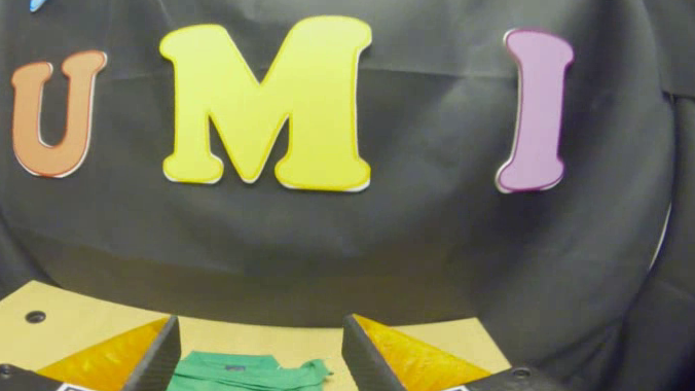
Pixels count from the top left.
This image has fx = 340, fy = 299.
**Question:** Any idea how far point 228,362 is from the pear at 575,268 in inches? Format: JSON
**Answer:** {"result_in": null}

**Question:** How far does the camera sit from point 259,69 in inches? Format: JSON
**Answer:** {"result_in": 18.4}

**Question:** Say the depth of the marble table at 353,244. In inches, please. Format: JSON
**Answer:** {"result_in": null}

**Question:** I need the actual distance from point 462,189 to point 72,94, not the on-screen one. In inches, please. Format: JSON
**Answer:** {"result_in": 29.9}

